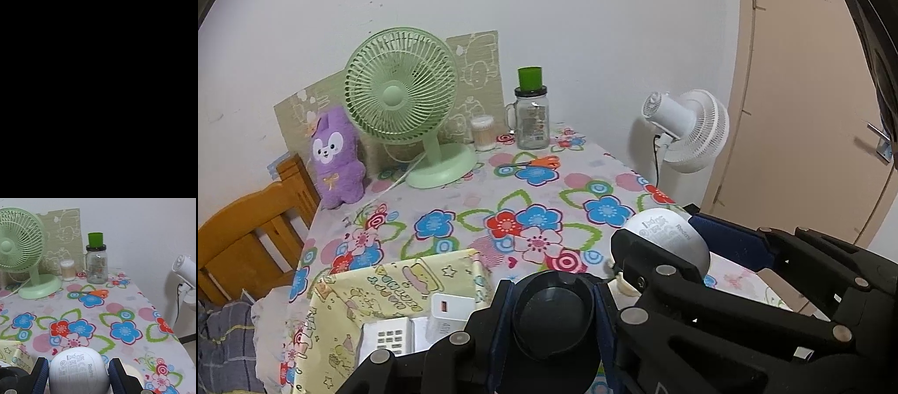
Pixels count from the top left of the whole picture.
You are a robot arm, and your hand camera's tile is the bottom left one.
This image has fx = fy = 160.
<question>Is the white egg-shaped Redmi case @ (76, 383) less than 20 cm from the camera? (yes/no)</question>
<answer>yes</answer>
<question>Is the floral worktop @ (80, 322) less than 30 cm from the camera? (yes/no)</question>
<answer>no</answer>
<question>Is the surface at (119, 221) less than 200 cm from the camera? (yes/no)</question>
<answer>yes</answer>
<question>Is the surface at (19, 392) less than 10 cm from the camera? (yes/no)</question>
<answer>yes</answer>
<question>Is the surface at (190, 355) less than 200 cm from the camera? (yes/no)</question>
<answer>yes</answer>
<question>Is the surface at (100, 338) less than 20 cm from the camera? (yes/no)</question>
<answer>no</answer>
